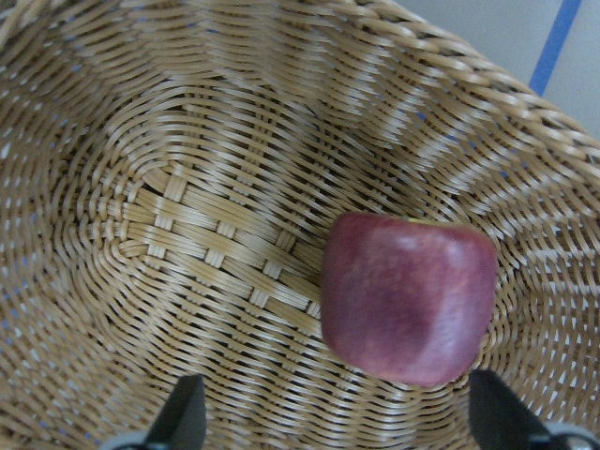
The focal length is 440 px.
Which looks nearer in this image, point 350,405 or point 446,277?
point 446,277

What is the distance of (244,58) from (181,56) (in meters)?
0.028

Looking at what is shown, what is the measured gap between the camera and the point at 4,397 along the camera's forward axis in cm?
18.6

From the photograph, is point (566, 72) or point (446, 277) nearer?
point (446, 277)

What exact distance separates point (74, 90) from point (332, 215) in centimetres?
13.5

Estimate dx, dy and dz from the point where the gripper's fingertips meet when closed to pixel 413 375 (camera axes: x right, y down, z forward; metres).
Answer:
(0.033, 0.003, 0.016)

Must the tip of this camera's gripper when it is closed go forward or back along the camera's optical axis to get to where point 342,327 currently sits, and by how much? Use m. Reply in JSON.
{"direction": "forward", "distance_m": 0.024}

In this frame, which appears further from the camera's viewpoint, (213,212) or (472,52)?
(213,212)

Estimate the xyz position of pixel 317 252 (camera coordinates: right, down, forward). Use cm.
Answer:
(0.8, 1.5, 23.3)

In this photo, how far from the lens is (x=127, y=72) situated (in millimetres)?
198

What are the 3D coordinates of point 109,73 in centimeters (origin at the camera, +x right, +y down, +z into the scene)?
(-8.6, -6.7, 19.4)

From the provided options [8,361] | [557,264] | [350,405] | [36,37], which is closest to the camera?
[36,37]

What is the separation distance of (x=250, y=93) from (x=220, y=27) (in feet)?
0.132

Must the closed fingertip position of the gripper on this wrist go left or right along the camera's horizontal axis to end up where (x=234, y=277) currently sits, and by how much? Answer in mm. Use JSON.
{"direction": "left", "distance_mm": 48}

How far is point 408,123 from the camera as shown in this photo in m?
0.208

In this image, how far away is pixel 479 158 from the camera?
209mm

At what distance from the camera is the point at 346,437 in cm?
25.8

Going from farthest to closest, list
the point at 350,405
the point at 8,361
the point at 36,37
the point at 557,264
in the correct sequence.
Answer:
the point at 350,405 > the point at 557,264 > the point at 8,361 > the point at 36,37

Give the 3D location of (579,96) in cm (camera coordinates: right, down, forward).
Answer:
(15.7, -7.3, 24.6)

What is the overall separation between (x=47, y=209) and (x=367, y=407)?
0.204 metres

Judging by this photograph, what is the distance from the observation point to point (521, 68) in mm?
240

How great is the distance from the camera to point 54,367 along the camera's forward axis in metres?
0.212

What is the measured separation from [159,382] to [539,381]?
214 millimetres

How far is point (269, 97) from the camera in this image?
0.724 ft

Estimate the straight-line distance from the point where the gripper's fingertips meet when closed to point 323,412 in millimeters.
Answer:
104

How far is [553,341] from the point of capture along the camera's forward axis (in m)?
0.245

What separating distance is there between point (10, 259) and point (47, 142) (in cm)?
5.7
